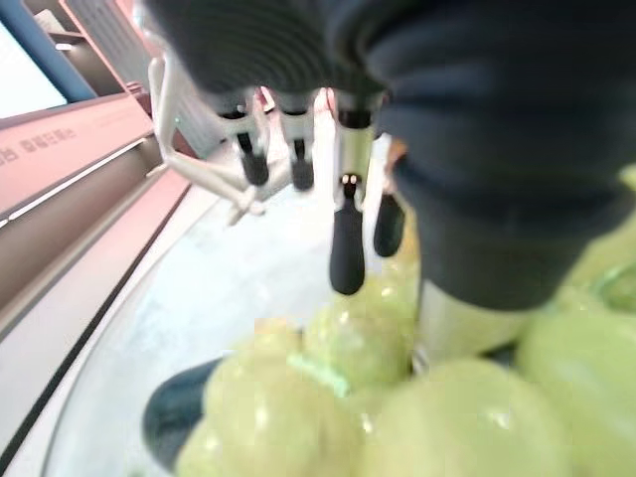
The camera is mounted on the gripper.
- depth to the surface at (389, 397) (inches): 4
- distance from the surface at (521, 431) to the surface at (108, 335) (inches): 12
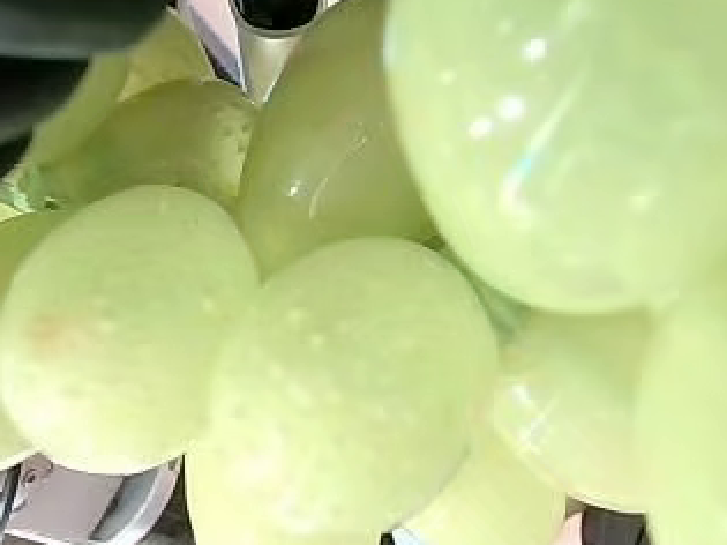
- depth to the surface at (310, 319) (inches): 3
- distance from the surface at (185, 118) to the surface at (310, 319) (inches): 2
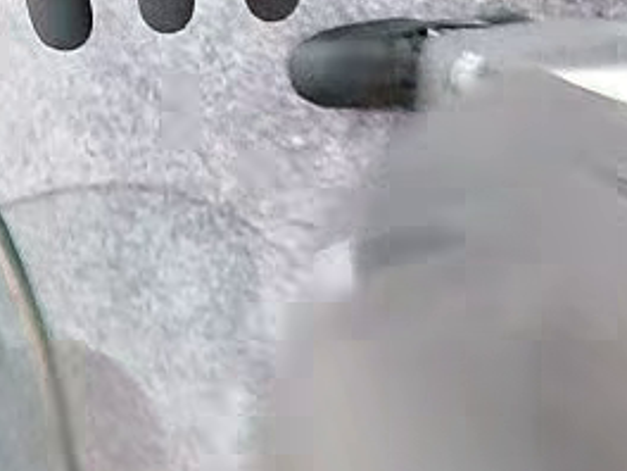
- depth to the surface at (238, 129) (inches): 26
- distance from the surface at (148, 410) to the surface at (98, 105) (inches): 12
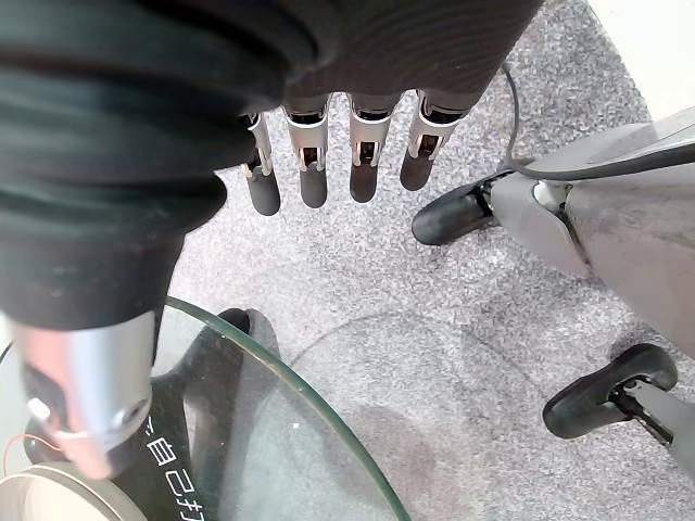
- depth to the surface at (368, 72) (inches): 3
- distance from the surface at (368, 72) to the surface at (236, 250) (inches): 26
